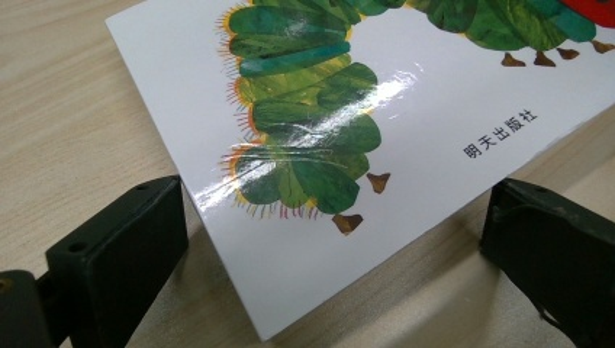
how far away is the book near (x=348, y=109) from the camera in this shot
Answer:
About 9.4 cm
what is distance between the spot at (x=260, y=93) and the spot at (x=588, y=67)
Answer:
About 10.1 cm
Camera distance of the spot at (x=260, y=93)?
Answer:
About 9.5 cm
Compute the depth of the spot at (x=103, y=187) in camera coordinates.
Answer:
About 10.6 cm
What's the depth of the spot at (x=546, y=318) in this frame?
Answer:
About 8.5 cm
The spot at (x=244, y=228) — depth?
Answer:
About 7.8 cm
